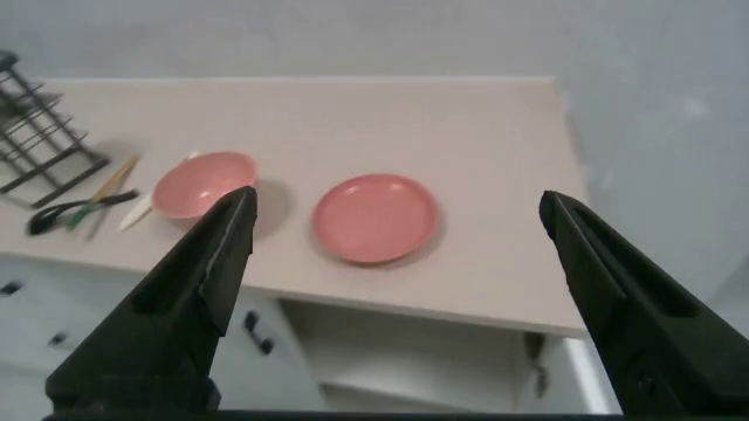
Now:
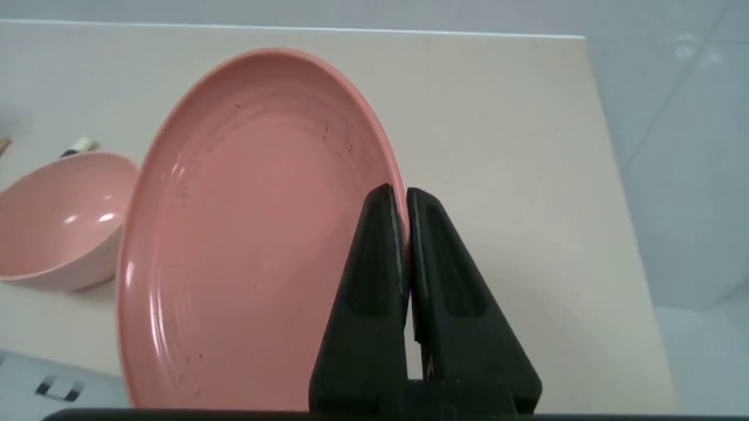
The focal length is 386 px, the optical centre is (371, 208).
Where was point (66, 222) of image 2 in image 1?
[201, 196]
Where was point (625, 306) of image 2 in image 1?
hidden
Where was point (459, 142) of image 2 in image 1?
[466, 148]
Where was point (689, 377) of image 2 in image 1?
hidden
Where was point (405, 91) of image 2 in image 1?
[425, 117]
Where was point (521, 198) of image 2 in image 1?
[511, 182]
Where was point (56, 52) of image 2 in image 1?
[159, 98]
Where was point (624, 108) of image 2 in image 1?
[595, 130]
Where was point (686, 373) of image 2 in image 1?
hidden
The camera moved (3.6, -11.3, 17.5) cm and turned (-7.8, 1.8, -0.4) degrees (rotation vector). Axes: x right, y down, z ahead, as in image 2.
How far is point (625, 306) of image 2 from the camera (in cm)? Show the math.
Same point in image 1: hidden, so can't triangulate
Depth by eye ≈ 35.0 cm
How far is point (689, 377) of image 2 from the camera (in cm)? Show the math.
Same point in image 1: hidden, so can't triangulate
Depth by eye ≈ 100.1 cm
